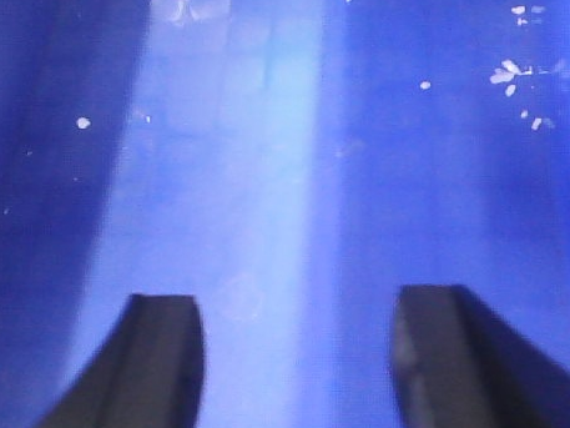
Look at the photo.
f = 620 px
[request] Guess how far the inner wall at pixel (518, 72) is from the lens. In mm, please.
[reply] Approx. 347 mm
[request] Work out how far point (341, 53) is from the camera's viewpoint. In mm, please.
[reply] Approx. 372 mm
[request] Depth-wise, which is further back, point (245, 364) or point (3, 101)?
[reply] Point (3, 101)
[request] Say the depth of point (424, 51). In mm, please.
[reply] Approx. 362 mm
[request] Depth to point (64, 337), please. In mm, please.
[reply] Approx. 322 mm
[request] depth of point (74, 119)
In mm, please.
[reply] Approx. 379 mm
